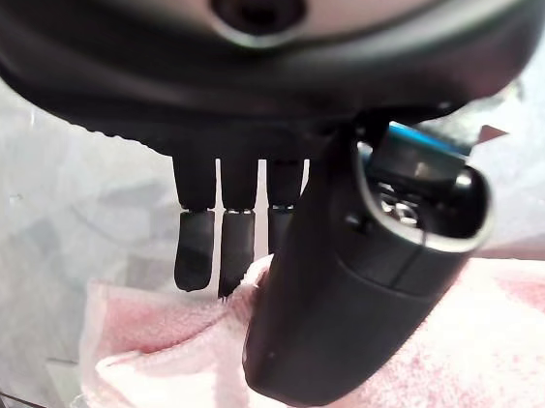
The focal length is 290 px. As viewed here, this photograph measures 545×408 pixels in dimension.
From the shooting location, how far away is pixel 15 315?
18.93 inches

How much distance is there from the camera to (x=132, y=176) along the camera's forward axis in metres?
0.282

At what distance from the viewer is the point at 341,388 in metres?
0.074

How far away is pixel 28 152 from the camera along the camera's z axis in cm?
33.6

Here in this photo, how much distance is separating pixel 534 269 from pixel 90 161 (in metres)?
0.356

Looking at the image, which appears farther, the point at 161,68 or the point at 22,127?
the point at 22,127

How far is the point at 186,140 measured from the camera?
0.073 metres

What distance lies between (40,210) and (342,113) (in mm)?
425

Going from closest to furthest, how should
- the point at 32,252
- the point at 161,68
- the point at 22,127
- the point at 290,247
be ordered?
the point at 161,68 < the point at 290,247 < the point at 22,127 < the point at 32,252

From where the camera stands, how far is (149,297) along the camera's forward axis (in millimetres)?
140

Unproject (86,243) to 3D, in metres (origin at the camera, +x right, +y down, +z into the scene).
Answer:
(-0.216, 0.046, 0.340)

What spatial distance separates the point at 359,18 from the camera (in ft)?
0.146

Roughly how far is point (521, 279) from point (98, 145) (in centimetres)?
33.7

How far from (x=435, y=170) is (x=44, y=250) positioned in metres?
0.468

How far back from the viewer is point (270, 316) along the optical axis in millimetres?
82

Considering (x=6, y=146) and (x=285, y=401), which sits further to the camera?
(x=6, y=146)

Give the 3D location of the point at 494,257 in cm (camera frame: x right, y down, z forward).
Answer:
(12.9, 3.1, 16.9)

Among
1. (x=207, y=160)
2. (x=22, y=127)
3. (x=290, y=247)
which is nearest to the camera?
(x=290, y=247)

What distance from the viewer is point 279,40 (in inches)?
1.88

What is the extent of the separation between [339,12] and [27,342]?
0.674 m

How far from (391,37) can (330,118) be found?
1.6 cm

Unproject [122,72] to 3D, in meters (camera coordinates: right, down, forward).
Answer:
(-0.027, -0.023, 0.053)

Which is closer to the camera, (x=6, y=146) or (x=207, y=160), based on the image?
(x=207, y=160)
